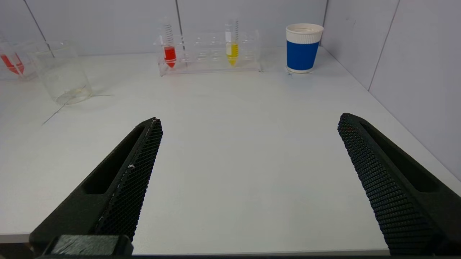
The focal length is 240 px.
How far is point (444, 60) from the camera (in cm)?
28.6
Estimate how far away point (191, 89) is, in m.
0.49
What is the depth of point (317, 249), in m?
0.21
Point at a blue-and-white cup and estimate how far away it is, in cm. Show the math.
Position in the image: (303, 58)
Endpoints: (304, 23), (304, 72)
Size in the image = 72 − 23 = 49 px
Physical size ≈ 11.0 cm
Depth = focal length × physical size ÷ size in the image = 240 × 11.0 ÷ 49 = 53.9 cm
